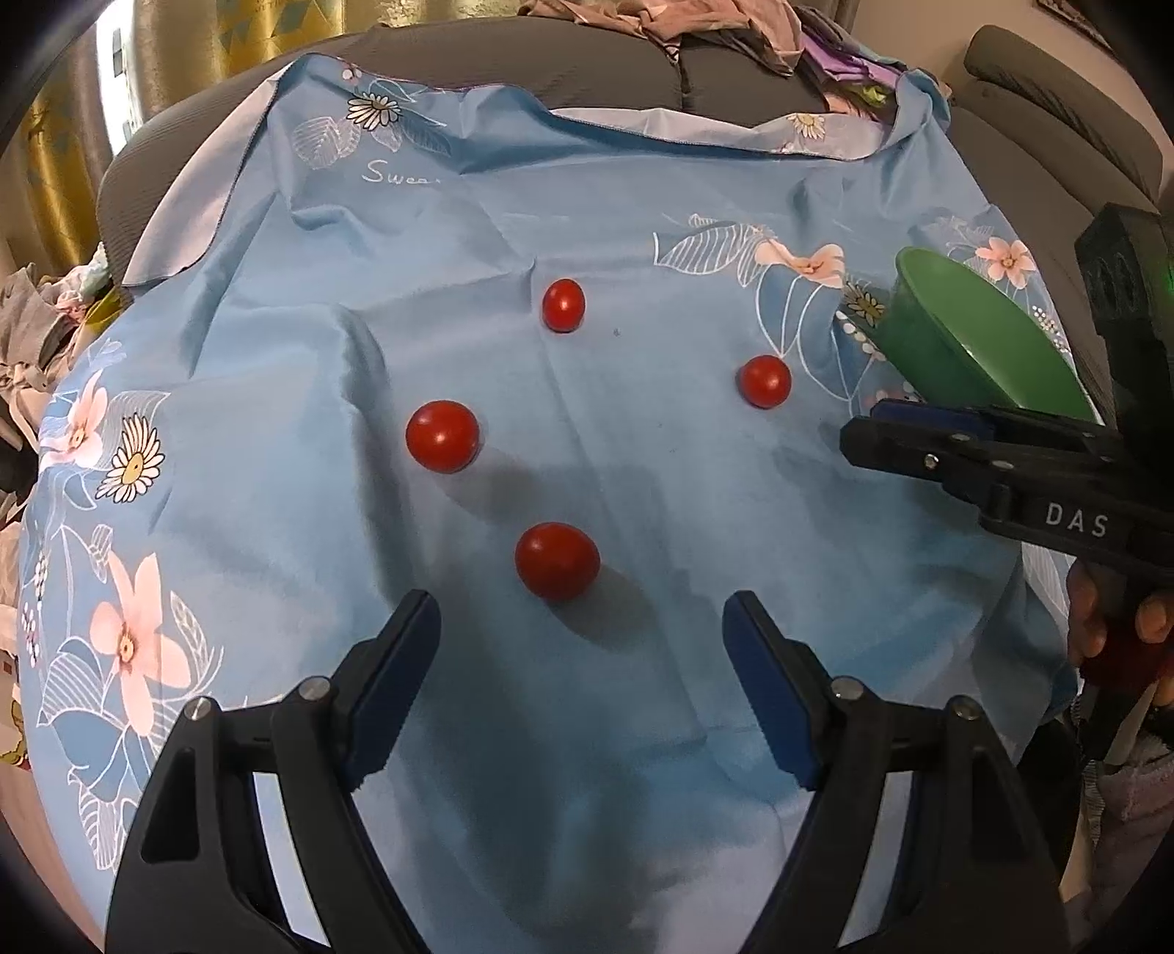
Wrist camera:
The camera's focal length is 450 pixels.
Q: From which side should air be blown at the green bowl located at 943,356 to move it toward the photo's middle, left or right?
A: right
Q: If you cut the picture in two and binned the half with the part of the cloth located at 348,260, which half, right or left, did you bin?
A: left
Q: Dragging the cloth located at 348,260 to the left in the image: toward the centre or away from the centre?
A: away from the centre
